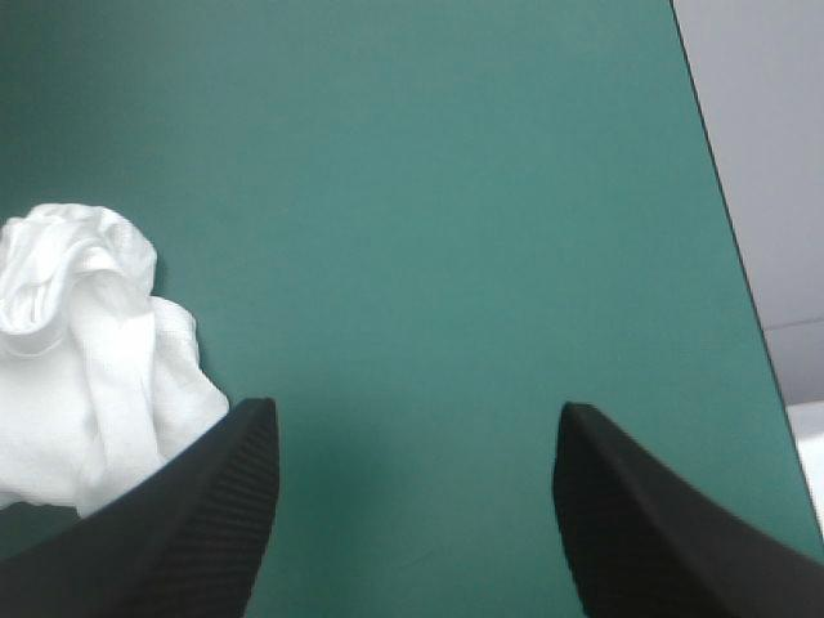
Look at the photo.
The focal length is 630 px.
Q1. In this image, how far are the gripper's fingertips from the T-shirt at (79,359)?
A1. Something like 9.8 inches.

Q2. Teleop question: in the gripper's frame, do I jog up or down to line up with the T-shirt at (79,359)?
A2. Shift down.

